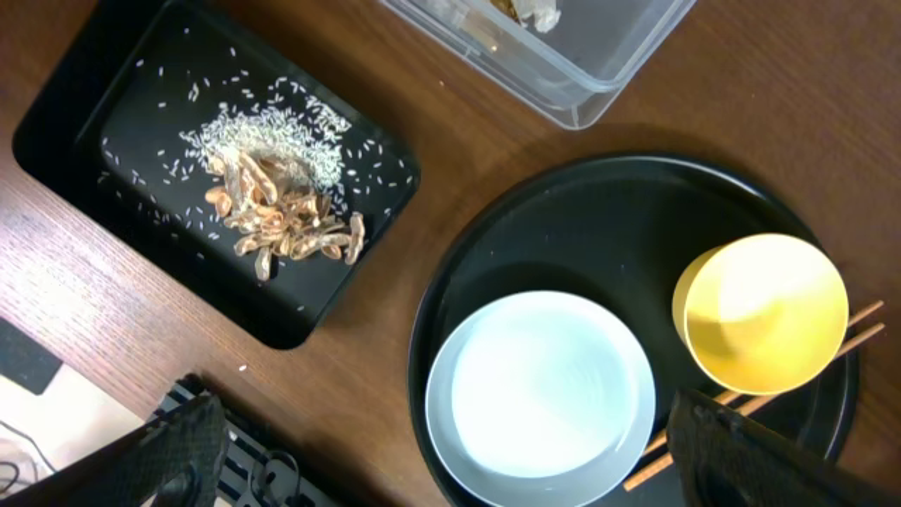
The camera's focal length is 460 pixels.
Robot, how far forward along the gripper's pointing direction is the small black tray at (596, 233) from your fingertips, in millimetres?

280 mm

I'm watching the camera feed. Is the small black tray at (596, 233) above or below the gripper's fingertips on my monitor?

Above

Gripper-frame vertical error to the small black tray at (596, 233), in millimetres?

79 mm down

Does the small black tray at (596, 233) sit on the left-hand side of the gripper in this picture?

No

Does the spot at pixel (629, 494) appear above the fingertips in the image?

No

